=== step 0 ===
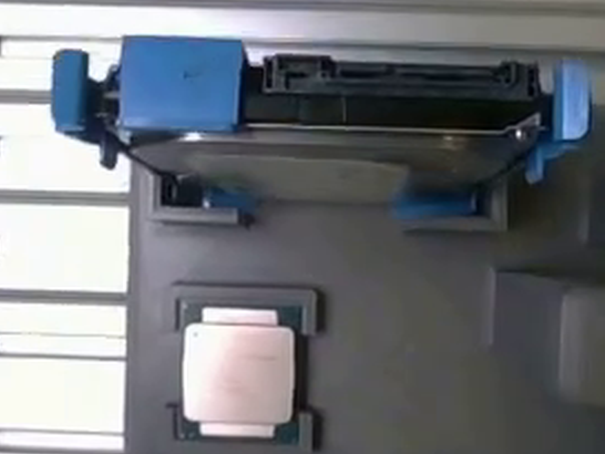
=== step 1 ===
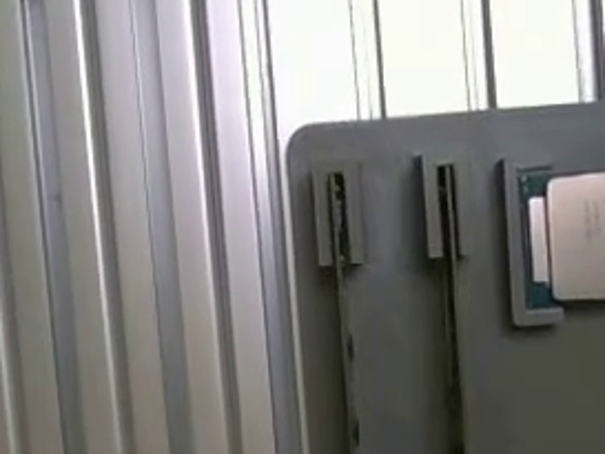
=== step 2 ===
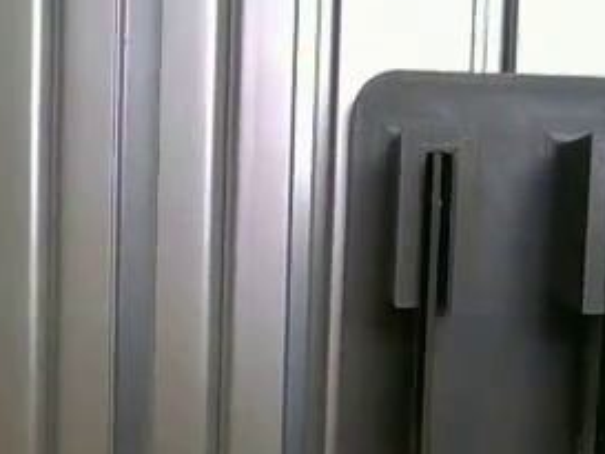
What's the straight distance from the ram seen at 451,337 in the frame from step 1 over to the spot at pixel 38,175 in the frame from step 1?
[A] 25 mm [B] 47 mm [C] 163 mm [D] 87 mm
C

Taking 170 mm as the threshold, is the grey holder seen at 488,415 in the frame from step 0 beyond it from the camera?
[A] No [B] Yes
B

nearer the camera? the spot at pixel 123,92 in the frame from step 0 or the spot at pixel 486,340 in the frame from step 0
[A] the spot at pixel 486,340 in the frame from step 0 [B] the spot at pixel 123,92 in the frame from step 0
B

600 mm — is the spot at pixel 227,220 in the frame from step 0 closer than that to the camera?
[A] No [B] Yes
B

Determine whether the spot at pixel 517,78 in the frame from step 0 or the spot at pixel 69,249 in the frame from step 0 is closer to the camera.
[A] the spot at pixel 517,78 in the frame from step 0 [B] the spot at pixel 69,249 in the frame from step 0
A

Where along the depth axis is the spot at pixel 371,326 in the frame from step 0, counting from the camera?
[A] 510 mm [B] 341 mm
B

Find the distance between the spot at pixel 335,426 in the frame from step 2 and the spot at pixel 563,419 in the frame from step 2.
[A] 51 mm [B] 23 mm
A

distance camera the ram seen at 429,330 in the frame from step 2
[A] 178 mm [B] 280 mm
A

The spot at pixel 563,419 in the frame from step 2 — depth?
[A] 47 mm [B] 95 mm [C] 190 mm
C

